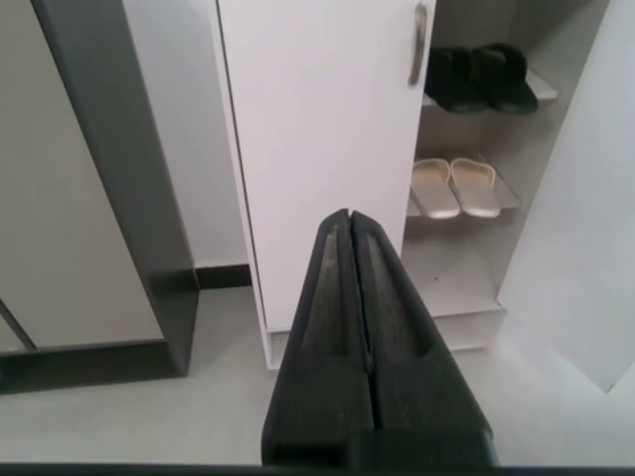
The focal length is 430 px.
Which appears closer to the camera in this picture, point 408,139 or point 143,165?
point 408,139

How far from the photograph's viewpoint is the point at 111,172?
1.944ft

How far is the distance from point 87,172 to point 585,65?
674 millimetres

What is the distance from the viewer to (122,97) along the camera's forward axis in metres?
0.653

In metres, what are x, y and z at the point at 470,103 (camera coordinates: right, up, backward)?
(0.207, 0.182, -0.589)

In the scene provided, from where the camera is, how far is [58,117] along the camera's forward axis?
1.699 feet

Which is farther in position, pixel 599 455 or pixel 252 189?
pixel 599 455

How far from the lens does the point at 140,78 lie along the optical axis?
741 millimetres

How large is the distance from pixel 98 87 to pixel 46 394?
0.627 m

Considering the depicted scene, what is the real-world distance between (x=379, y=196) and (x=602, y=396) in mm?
645

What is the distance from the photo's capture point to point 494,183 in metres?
0.772

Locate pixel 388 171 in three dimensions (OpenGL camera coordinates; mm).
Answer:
(98, 92, -604)

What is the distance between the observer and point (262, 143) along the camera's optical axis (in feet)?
1.843

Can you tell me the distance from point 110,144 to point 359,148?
34.1 cm

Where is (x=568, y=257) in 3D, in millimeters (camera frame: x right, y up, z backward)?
(391, -30, -674)

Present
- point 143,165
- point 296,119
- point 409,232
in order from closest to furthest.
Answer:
point 296,119 < point 143,165 < point 409,232

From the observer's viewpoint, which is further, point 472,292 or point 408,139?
point 472,292

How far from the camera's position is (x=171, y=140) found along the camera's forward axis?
826 millimetres

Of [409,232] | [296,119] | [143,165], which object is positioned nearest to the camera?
[296,119]

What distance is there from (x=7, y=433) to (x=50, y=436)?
85 mm

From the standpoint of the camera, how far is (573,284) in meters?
0.679

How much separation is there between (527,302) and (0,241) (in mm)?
854

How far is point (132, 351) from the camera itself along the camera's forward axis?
85.7 centimetres
